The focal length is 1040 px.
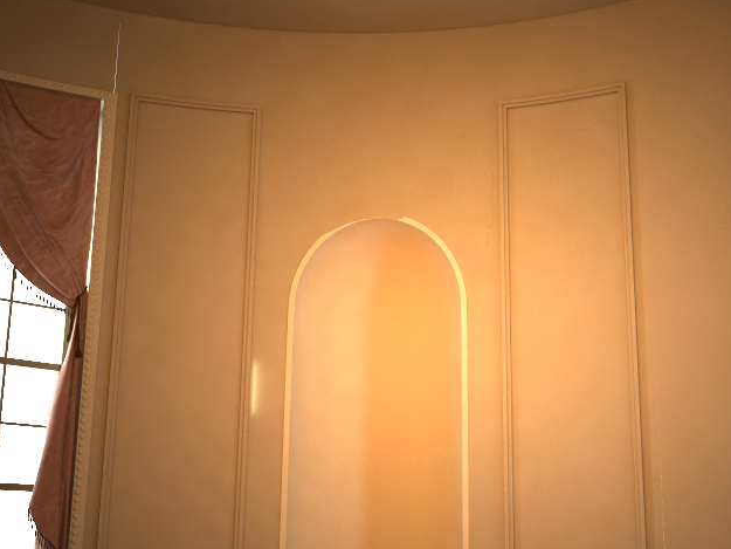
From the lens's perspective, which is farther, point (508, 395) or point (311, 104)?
point (311, 104)

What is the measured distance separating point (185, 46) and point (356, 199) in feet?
4.23

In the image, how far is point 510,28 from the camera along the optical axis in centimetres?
585

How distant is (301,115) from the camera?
5915 millimetres

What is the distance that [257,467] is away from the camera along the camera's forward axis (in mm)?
5373

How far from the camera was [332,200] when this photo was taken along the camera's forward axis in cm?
577

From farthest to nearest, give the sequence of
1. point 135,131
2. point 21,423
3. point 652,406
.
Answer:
1. point 135,131
2. point 21,423
3. point 652,406

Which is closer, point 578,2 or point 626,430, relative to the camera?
point 626,430

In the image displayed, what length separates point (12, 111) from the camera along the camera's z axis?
5561mm

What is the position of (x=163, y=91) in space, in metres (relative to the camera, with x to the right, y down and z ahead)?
(-1.10, -1.00, 5.85)

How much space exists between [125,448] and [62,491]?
14.2 inches

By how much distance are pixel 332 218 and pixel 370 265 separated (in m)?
0.41

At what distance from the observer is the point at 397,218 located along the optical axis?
5712mm

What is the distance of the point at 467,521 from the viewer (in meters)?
5.19

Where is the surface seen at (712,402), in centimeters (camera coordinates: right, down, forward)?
(165, 61, 480)

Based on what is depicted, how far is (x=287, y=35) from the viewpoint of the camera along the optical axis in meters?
6.04

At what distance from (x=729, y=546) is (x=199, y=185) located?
3295 millimetres

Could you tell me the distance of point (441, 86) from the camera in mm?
5874

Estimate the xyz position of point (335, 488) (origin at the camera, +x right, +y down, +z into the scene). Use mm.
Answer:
(-167, 1181, 5713)

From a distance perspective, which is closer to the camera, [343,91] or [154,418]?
[154,418]

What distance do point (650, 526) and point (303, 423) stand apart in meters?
1.92

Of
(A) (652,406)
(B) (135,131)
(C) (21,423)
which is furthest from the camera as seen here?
(B) (135,131)

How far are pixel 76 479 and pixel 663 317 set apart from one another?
3.00 m
